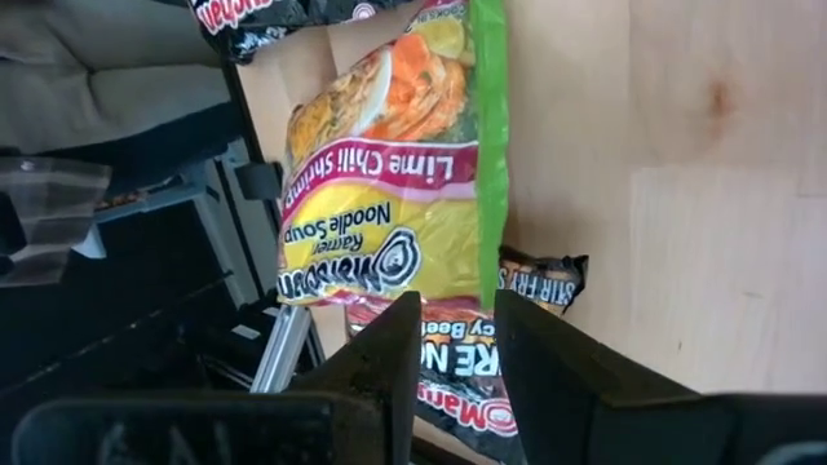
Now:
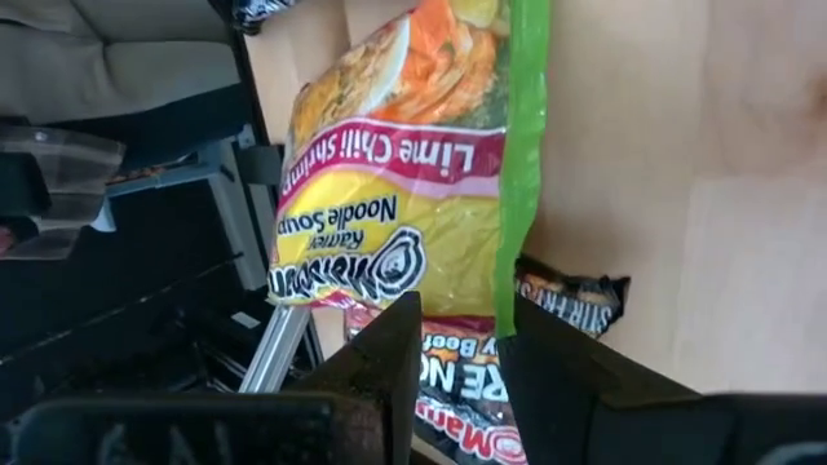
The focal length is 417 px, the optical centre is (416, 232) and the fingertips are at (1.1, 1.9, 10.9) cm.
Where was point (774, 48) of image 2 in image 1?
[679, 60]
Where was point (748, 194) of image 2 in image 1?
[674, 179]
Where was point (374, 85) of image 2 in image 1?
[363, 109]
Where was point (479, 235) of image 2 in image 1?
[463, 230]
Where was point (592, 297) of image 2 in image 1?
[557, 275]
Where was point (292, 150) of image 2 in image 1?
[291, 167]
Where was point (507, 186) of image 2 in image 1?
[482, 189]
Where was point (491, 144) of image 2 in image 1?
[467, 155]
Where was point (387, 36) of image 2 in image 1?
[371, 66]
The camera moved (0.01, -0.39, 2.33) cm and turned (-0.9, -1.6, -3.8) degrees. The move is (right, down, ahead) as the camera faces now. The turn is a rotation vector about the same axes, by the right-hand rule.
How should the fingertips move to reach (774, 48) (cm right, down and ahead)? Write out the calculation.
Match in image 1: (679, 60)
Lens distortion: small
Corrected for the turn = (679, 60) rotated by (0.9, 1.6, 3.8) degrees = (709, 68)
Disparity in x = 709 - 774 = -65 px
Pixels from centre = 709 - 416 = 293 px
Depth = (focal length * move right - pixels from centre * move ahead) / disparity = (417 * 0.01 - 293 * 2.33) / (-65) = (4.17 - 682.69) / (-65) = -678.52 / (-65) = 10.4 cm
Right of the camera: about 9.1 cm
Down from the camera: about -4.7 cm
From the fingertips = (right, down, depth) - fingertips = (9.1, -4.7, 10.4) - (1.1, 1.9, 10.9) = (8.0, -6.6, -0.5) cm
If I closed now, would that point be between the fingertips? no
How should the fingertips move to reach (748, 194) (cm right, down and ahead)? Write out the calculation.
Match in image 1: (674, 179)
Lens distortion: small
Corrected for the turn = (674, 179) rotated by (0.9, 1.6, 3.8) degrees = (694, 189)
Disparity in x = 694 - 748 = -54 px
Pixels from centre = 694 - 416 = 278 px
Depth = (focal length * move right - pixels from centre * move ahead) / disparity = (417 * 0.01 - 278 * 2.33) / (-54) = (4.17 - 647.74) / (-54) = -643.57 / (-54) = 11.9 cm
Right of the camera = (x - centre x) * depth / focal length = (748 - 416) * 11.9 / 417 = 9.5 cm
Down from the camera = (y - centre y) * depth / focal length = (194 - 232) * 11.9 / 417 = -1.1 cm
From the fingertips = (right, down, depth) - fingertips = (9.5, -1.1, 11.9) - (1.1, 1.9, 10.9) = (8.4, -3.0, 1.0) cm
If I closed now, would that point be between the fingertips? no
